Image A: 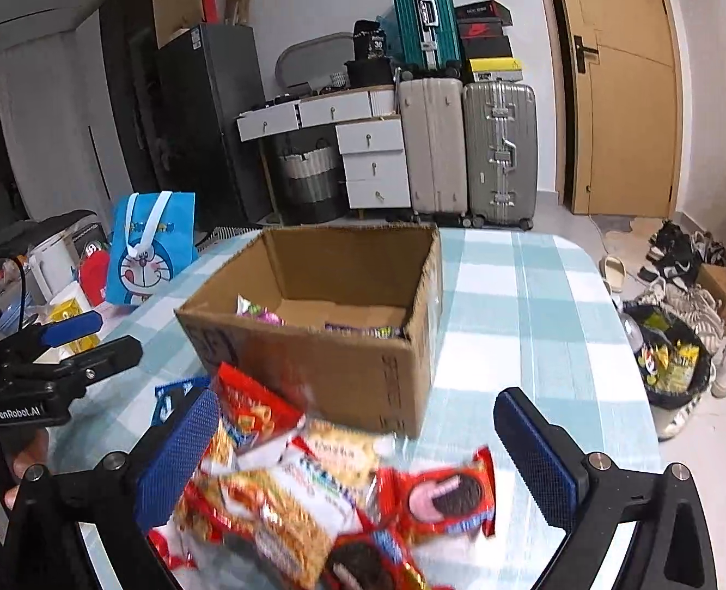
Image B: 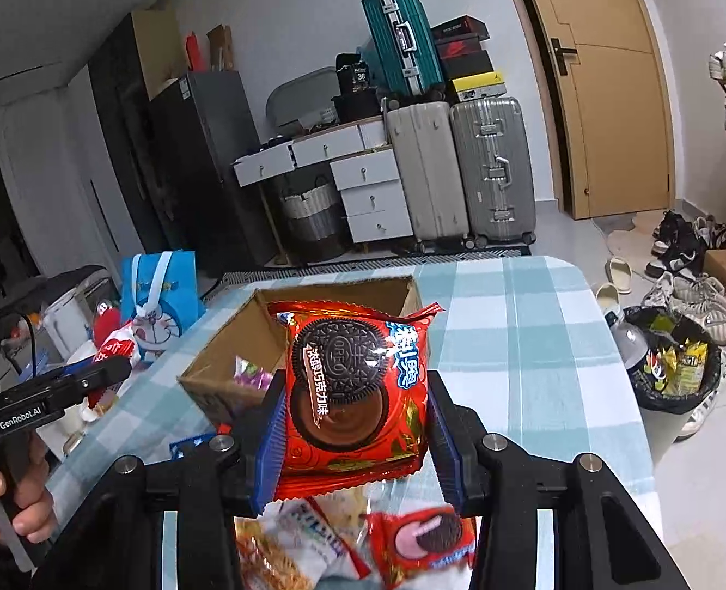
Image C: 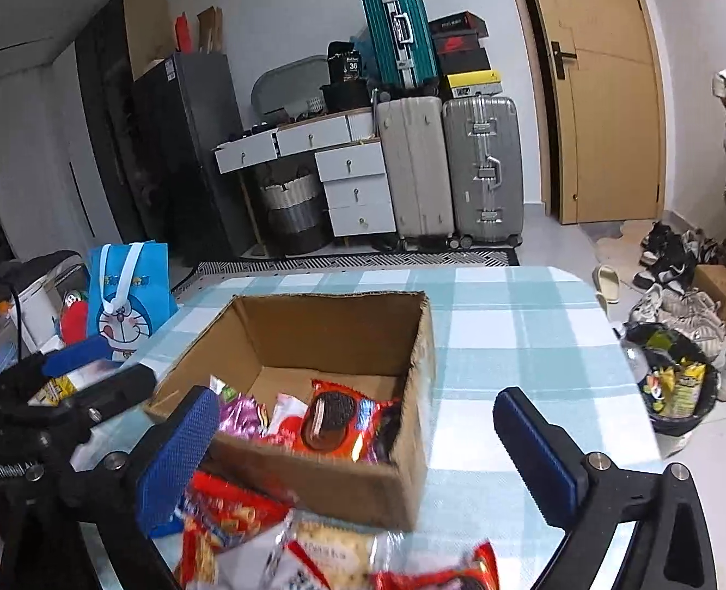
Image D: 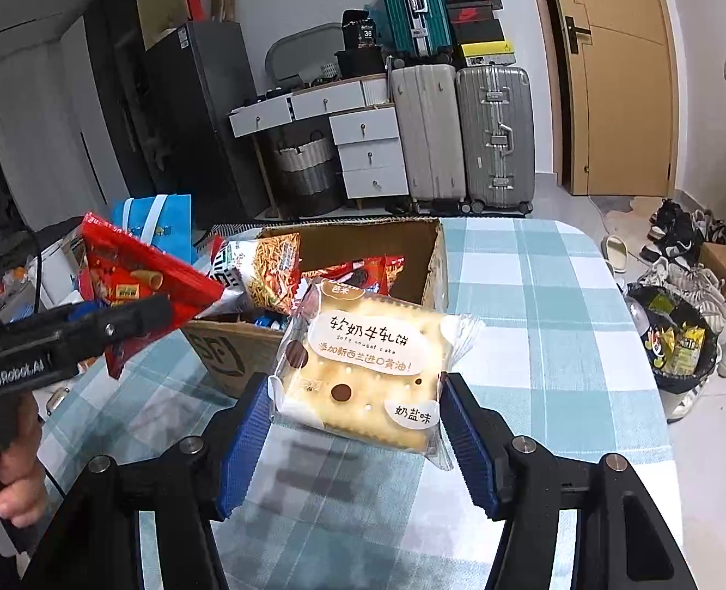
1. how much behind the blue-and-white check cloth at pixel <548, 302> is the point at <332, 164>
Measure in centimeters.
177.9 cm
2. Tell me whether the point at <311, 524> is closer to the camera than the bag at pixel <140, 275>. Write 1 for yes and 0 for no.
0
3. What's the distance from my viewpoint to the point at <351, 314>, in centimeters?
11.9 cm
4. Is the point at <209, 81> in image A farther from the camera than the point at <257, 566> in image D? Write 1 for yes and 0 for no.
1
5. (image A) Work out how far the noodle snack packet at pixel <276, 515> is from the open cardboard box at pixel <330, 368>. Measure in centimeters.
11.8 cm
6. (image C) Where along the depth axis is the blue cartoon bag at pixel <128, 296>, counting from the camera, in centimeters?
61.9 cm
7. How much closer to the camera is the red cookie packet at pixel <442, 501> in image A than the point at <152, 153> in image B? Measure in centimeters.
242.9 cm
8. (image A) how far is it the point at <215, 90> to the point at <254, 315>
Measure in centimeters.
259.8 cm
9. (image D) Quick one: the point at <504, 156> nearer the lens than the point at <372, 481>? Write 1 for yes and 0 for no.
0
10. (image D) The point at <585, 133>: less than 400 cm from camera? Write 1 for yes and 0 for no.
1
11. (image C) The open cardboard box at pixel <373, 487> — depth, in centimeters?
17.9 cm
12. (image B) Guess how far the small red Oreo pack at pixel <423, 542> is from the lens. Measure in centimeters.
20.1 cm
